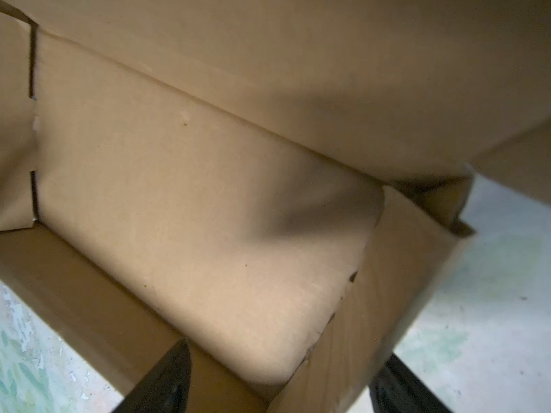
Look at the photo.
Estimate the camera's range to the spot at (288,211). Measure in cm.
Approximately 12.5 cm
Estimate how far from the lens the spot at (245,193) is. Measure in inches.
Approximately 5.2 in
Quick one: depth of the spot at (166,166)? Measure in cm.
Approximately 14.9 cm
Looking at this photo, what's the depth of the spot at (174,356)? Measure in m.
Approximately 0.080 m
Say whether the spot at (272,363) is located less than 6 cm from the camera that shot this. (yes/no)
No
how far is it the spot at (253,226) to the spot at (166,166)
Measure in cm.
Approximately 6.8 cm
